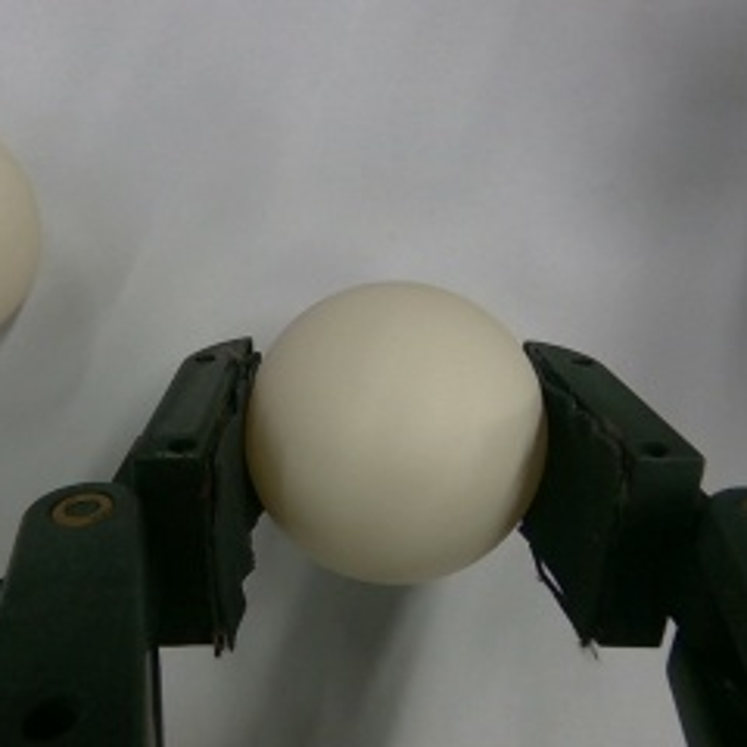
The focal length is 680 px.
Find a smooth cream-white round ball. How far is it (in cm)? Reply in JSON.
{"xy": [393, 421], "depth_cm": 6.9}
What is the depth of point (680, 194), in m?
0.15
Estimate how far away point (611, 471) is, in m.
0.07
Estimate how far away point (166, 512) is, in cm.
6.8
